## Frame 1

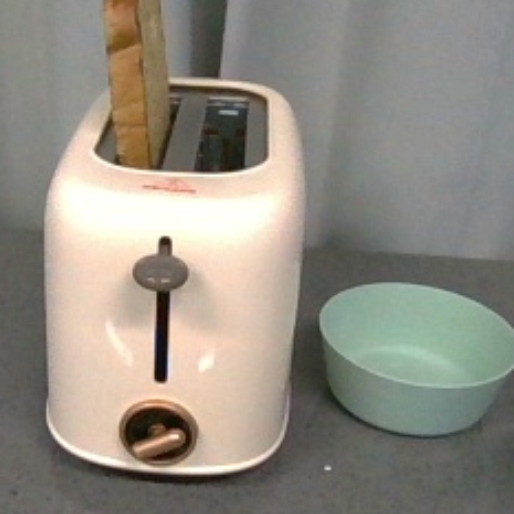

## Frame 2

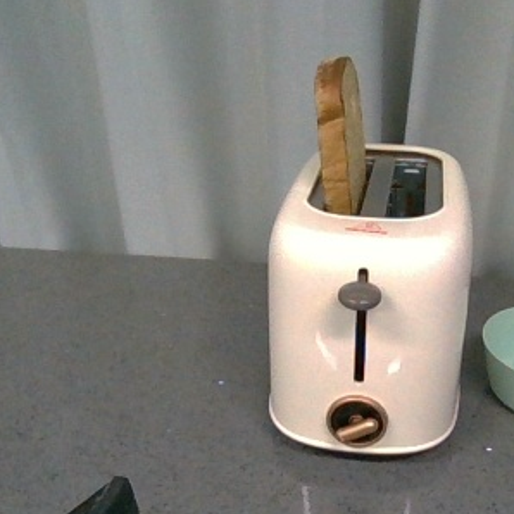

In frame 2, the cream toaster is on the right.
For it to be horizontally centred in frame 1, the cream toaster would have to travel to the right.
